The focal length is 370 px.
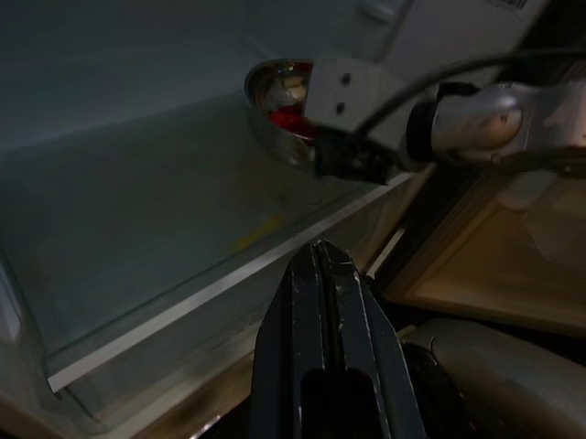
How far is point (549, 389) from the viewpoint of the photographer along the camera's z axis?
0.297 meters

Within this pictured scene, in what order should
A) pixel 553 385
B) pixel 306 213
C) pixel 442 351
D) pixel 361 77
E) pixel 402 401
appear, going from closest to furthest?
pixel 402 401
pixel 361 77
pixel 553 385
pixel 442 351
pixel 306 213

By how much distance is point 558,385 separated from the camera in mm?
297

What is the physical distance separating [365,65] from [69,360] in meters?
0.297

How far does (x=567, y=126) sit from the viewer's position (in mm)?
201

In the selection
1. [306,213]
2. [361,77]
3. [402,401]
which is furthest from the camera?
[306,213]

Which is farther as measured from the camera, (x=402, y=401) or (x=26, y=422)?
(x=26, y=422)

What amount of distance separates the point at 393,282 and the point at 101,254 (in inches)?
17.27

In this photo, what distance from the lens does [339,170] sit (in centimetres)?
26.4

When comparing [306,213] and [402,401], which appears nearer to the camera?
[402,401]

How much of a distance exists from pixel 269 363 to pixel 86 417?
404 mm

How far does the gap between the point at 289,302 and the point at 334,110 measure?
0.600 ft

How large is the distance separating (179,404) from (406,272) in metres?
0.389

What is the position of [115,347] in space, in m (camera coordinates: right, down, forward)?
(-0.140, 0.100, 0.288)

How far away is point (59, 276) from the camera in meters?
0.336

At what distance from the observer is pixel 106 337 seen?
297 mm

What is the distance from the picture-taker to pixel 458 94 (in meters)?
0.255

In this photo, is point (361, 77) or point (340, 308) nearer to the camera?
point (340, 308)

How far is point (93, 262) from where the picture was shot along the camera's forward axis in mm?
352

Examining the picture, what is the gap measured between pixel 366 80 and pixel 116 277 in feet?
0.914

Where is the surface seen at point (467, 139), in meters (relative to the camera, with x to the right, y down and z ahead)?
(0.110, -0.051, 0.238)

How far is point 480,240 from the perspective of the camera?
0.543 metres

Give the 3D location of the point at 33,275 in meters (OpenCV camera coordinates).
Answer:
(-0.236, 0.052, 0.333)
